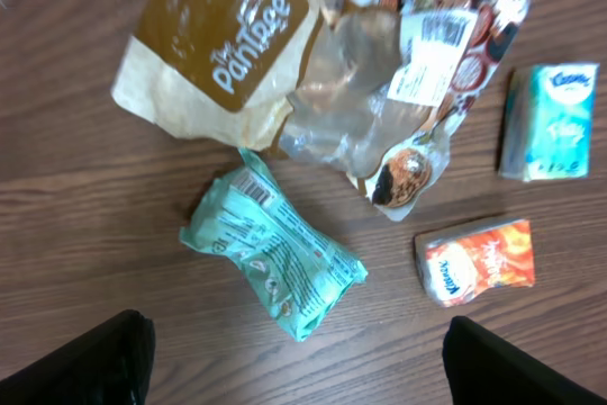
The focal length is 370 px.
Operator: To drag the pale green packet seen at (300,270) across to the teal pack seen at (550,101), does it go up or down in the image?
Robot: up
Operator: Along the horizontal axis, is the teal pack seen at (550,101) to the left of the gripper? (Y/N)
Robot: N
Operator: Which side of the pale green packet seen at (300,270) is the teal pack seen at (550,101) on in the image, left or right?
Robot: right
